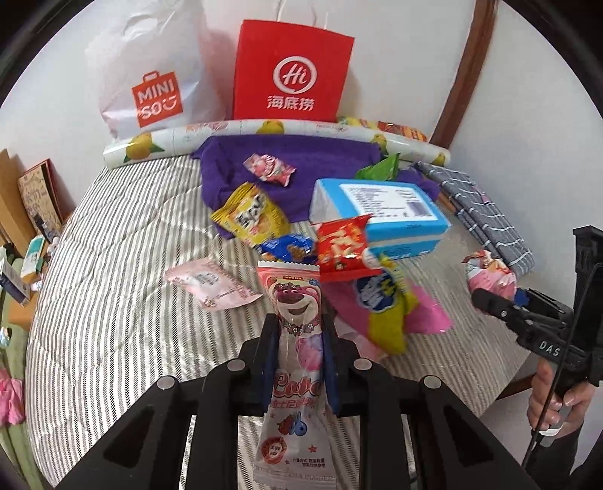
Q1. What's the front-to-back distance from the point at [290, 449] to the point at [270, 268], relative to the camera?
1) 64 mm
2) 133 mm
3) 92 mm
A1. 1) 64 mm

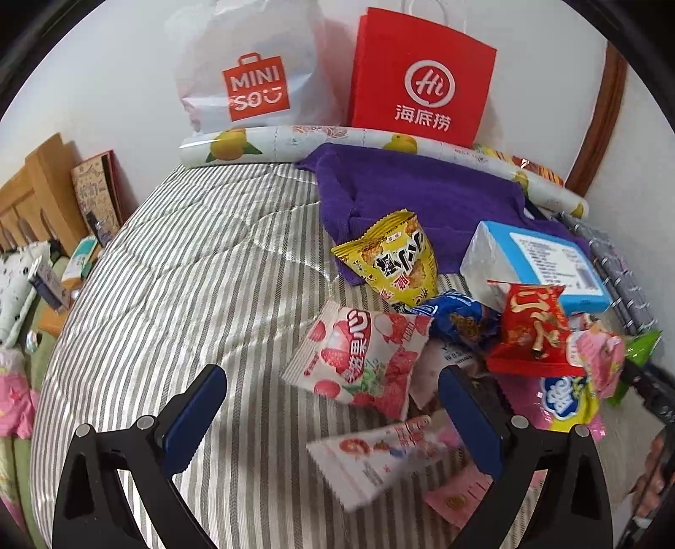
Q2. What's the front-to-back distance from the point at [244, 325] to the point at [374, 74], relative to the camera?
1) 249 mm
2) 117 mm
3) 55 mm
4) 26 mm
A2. 2) 117 mm

